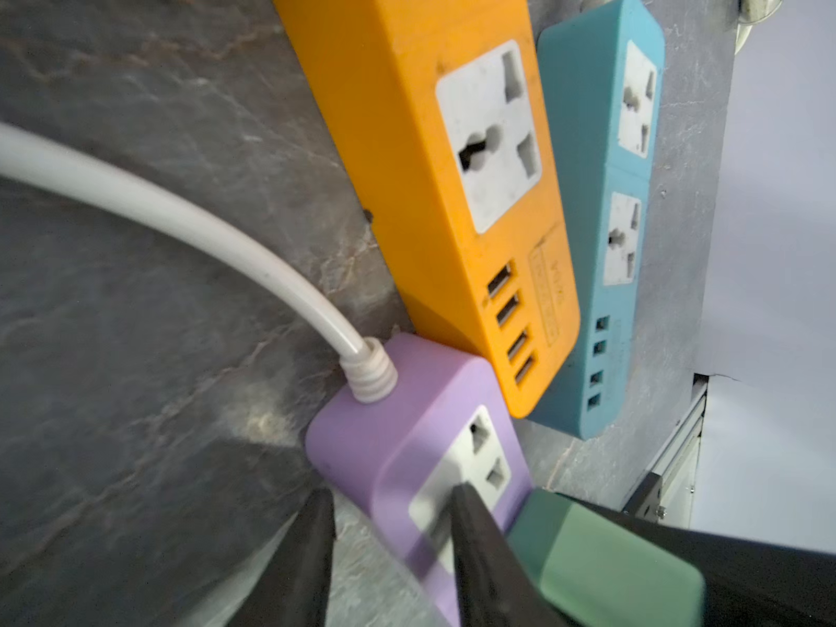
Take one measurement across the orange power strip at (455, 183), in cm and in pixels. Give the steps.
True span ~ 5.6 cm
Edge pixels: (373, 219), (550, 143)
Span in the image = sqrt((550 - 373)**2 + (219 - 143)**2) = 193 px
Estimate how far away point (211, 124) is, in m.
0.075
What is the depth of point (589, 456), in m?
0.237
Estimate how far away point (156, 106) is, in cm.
6.9
